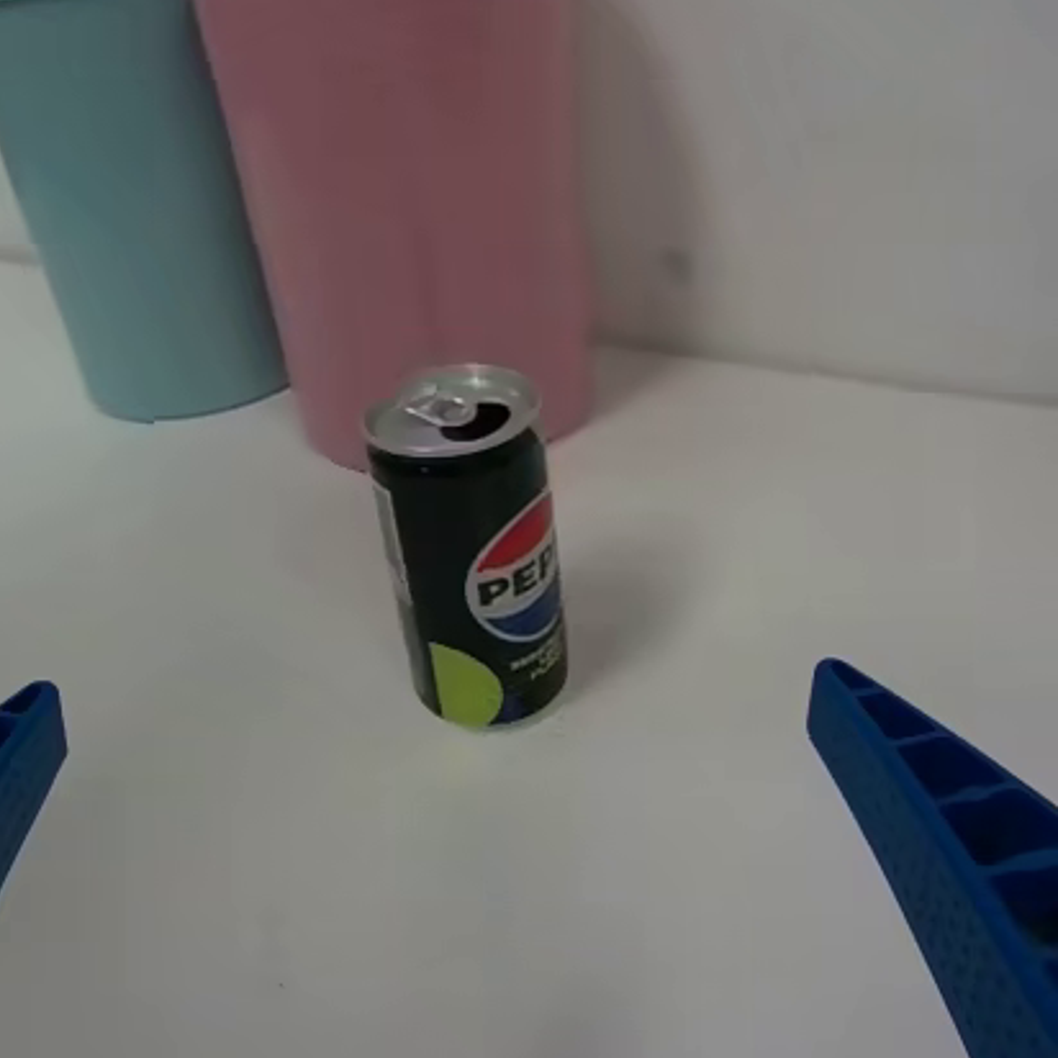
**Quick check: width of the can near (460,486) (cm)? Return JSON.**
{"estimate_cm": 4.8}

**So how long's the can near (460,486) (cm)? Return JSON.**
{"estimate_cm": 11.1}

